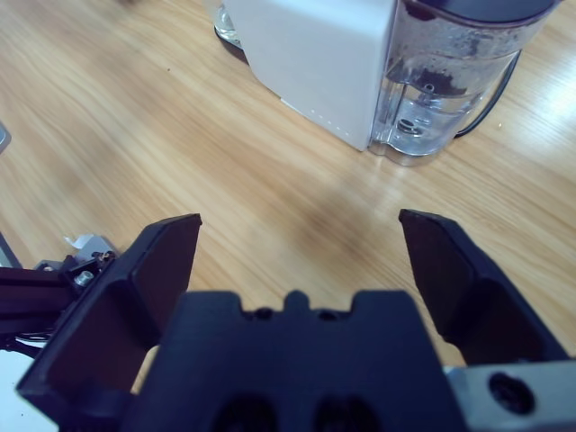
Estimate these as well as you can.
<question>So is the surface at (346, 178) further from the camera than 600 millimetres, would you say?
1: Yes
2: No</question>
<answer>2: No</answer>
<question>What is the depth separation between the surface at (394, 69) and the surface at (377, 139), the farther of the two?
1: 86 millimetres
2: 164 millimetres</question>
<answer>1: 86 millimetres</answer>
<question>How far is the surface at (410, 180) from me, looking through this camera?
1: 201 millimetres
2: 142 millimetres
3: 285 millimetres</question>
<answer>3: 285 millimetres</answer>
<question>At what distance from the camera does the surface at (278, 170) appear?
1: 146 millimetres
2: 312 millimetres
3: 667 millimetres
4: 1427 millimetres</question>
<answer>2: 312 millimetres</answer>
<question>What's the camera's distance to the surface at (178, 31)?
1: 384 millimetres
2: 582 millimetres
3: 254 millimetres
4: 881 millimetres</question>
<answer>1: 384 millimetres</answer>
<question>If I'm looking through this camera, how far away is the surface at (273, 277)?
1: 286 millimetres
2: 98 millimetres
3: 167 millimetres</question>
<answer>1: 286 millimetres</answer>
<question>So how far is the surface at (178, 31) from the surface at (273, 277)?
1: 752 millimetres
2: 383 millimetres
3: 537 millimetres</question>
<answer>2: 383 millimetres</answer>
